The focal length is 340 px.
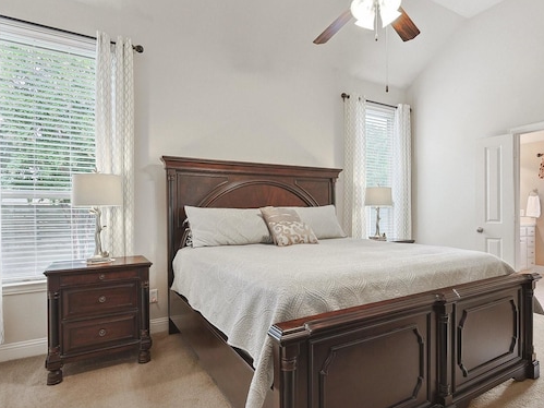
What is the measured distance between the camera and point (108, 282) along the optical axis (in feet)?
8.05

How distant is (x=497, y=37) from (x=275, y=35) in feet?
8.84

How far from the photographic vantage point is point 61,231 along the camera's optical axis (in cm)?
292

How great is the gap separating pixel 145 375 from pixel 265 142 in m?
2.55

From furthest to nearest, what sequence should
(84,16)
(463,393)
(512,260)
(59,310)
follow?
(512,260)
(84,16)
(59,310)
(463,393)

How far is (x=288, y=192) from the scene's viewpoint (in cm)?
382

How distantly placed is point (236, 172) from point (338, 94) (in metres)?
1.85

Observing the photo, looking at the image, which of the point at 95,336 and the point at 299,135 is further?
the point at 299,135

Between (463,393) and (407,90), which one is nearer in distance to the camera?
(463,393)

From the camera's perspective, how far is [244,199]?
3.55 meters

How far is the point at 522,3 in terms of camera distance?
3.73 metres

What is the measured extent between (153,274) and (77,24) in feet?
7.40

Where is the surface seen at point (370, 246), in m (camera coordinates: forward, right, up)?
(2.74, 0.81, -0.35)

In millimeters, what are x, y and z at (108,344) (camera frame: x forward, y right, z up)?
(2441, -1168, -1008)

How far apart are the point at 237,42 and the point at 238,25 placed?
0.51 feet

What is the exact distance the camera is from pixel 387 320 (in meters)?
1.49

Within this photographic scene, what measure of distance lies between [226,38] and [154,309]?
2.78 m

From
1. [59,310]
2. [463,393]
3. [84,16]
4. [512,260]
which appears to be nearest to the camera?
[463,393]

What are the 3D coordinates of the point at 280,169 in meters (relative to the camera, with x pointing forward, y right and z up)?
(3.76, 0.10, 0.38)

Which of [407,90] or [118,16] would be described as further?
[407,90]

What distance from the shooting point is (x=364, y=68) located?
4421 mm

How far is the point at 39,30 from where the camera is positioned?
2.83 m

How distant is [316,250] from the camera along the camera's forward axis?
2479 mm
